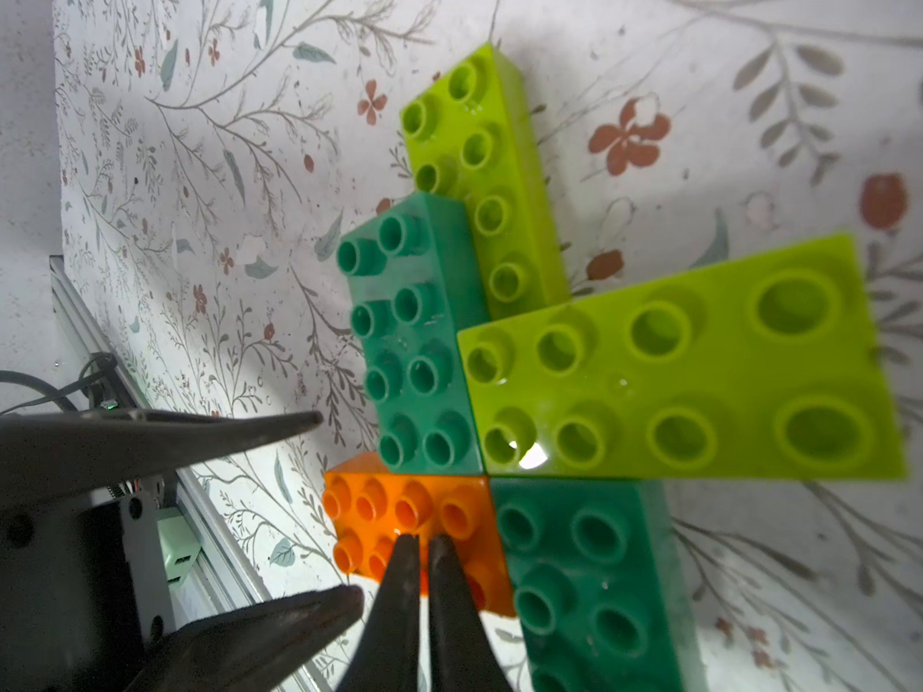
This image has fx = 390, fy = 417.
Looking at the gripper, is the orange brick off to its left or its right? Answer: left
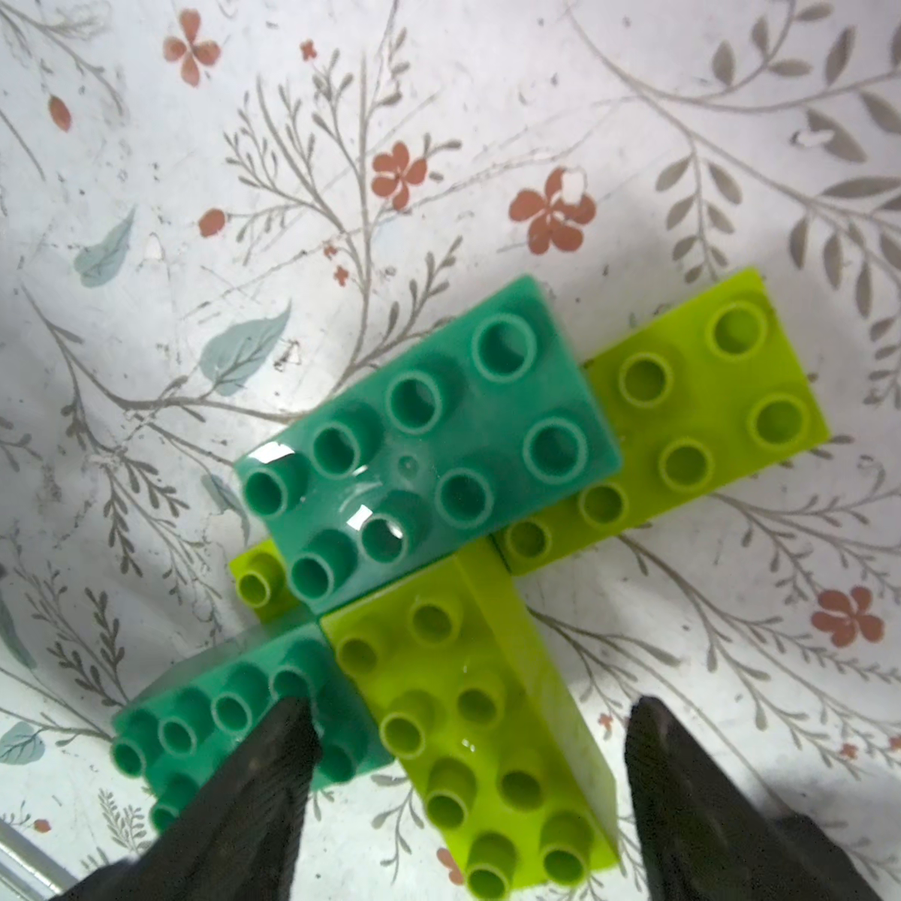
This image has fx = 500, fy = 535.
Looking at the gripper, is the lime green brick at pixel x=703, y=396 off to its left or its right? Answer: right
